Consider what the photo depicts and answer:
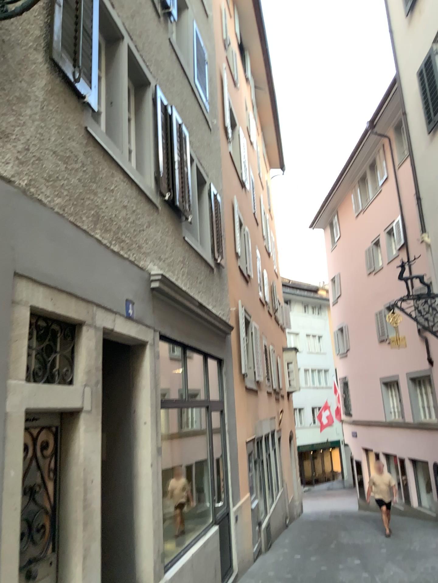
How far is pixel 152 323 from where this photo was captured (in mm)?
4613

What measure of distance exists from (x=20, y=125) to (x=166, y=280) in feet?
7.63

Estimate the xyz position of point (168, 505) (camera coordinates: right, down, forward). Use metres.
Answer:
(-0.48, 2.02, 4.55)

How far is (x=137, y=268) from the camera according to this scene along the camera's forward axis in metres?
4.37

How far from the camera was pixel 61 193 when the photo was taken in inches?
129

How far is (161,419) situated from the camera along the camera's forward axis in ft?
15.2

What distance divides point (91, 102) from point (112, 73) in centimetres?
108

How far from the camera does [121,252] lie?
410 centimetres

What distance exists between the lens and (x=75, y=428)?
3.23m

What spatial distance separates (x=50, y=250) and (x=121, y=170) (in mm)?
1496

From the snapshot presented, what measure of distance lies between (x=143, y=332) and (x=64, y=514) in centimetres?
167

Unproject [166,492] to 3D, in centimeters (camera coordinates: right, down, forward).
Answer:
(-50, 189, 455)

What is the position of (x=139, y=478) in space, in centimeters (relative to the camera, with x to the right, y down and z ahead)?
(-72, 168, 433)

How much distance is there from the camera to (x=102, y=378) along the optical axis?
443cm

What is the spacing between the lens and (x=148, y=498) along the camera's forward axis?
171 inches

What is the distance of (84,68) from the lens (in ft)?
11.8

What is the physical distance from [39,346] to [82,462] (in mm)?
836
